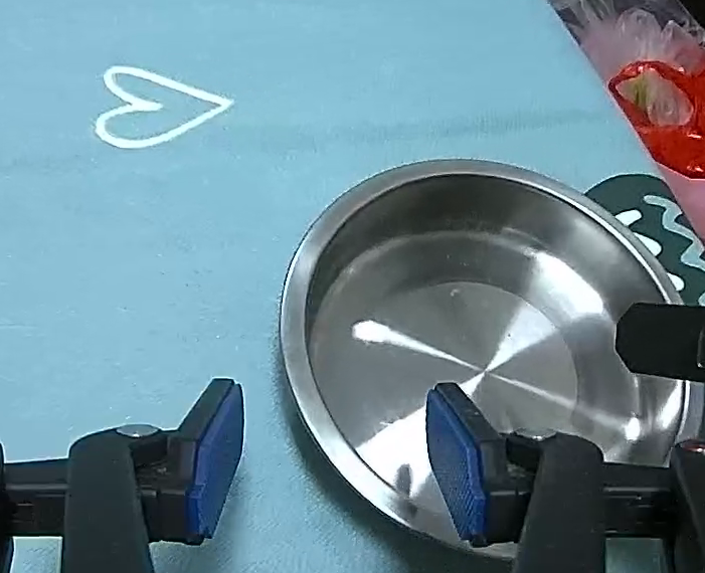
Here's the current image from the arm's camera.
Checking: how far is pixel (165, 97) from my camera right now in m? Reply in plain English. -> I'd estimate 0.267 meters.
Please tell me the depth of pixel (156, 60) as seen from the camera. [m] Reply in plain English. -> 0.277 meters or so.
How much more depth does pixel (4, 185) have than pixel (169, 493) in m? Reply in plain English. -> My estimate is 0.130 meters.
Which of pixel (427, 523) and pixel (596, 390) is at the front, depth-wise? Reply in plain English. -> It's pixel (427, 523).
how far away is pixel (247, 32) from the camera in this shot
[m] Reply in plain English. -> 0.294 meters.
